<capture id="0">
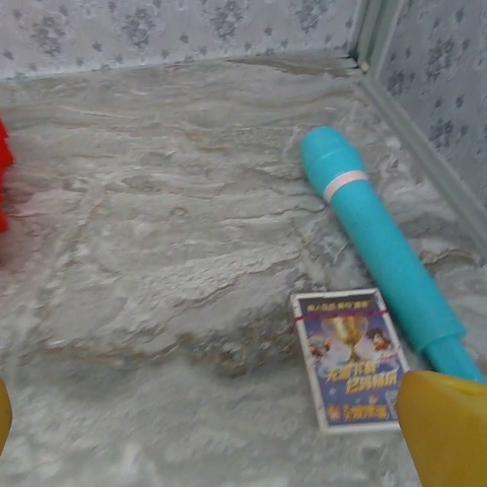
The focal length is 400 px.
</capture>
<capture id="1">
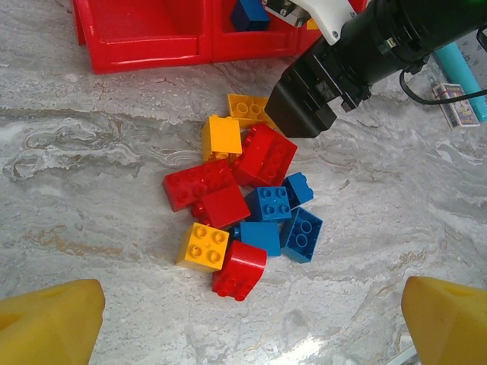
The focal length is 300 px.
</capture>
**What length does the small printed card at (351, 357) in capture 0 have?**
8.7 centimeters

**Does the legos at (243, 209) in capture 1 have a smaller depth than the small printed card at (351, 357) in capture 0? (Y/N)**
N

